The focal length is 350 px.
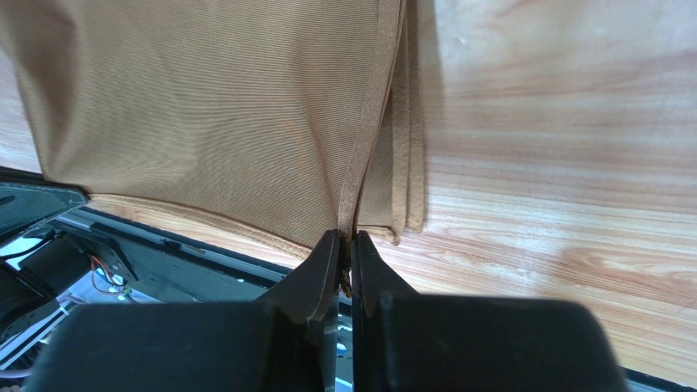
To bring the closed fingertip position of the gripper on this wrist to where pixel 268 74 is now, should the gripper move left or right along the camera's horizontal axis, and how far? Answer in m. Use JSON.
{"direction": "left", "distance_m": 0.037}

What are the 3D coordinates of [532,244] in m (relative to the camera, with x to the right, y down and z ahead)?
(0.090, 0.024, 0.167)

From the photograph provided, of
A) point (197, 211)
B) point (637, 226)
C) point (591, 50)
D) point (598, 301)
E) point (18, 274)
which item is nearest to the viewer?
point (591, 50)

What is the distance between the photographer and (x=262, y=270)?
316mm

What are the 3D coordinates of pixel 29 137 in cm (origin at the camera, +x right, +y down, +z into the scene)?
(-32.8, -6.0, 36.2)

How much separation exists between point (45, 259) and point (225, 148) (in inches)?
15.28

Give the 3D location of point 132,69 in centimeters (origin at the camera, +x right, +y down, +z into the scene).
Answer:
(-13.3, -7.9, 21.9)

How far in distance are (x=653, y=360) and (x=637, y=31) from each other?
0.544 feet

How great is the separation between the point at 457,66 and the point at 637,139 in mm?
67

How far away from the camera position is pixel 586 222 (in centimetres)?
14.8

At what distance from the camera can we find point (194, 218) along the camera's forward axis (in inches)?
10.86

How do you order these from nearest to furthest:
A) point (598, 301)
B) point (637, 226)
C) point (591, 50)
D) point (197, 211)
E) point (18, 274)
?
point (591, 50) → point (637, 226) → point (598, 301) → point (197, 211) → point (18, 274)

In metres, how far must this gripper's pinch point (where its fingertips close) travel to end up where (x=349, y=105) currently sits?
0.061

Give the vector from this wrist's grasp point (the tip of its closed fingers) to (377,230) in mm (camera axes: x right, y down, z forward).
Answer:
(20, 4, 55)

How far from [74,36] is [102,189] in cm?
13.4

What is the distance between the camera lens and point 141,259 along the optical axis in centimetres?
42.9

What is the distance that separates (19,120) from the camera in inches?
13.61

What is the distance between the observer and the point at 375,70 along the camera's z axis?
0.485ft

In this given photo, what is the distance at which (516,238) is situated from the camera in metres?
0.169

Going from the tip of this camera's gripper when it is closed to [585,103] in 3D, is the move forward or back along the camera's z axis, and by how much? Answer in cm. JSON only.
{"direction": "back", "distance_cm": 2.8}

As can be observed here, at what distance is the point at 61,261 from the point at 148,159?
0.308 meters

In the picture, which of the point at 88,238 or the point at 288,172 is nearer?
the point at 288,172

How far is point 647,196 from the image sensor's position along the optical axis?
0.131 metres

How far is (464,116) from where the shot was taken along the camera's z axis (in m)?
0.144

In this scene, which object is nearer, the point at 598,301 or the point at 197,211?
the point at 598,301

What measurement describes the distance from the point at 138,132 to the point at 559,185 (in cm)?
26.2

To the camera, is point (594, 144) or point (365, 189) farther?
point (365, 189)
